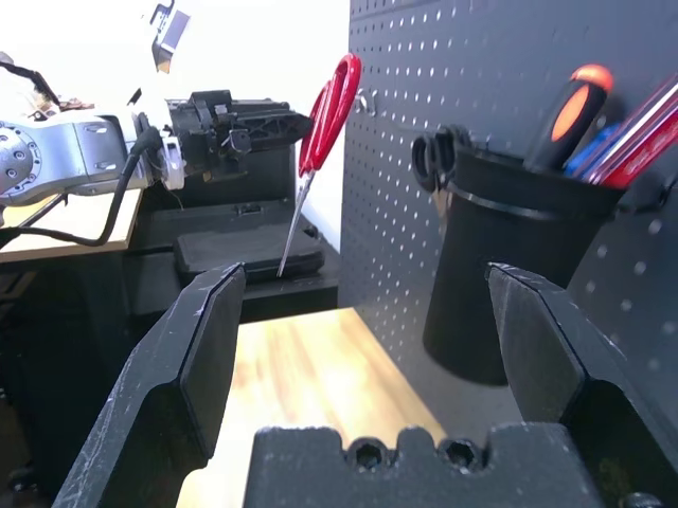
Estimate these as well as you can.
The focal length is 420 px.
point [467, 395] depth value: 39 cm
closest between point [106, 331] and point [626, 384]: Point [626, 384]
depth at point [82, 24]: 154 cm
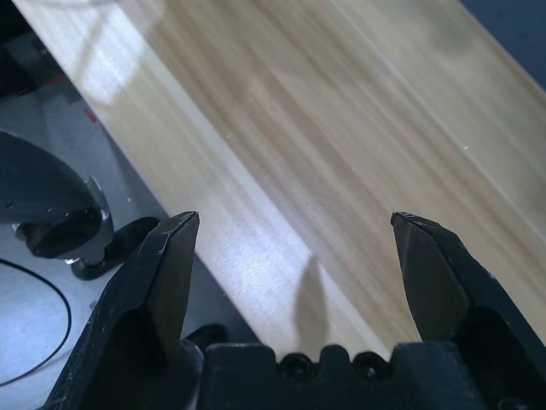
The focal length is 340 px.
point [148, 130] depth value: 20 cm
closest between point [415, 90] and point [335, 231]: Point [335, 231]
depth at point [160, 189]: 19 cm
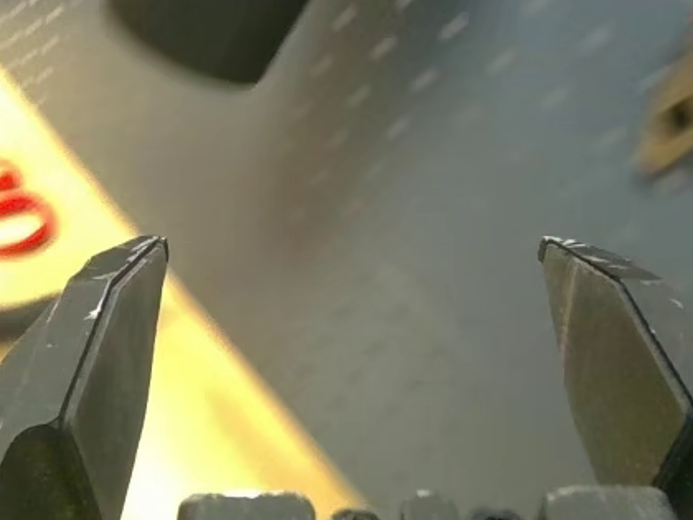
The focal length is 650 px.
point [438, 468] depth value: 31 cm
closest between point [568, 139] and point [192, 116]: Point [568, 139]
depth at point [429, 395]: 31 cm
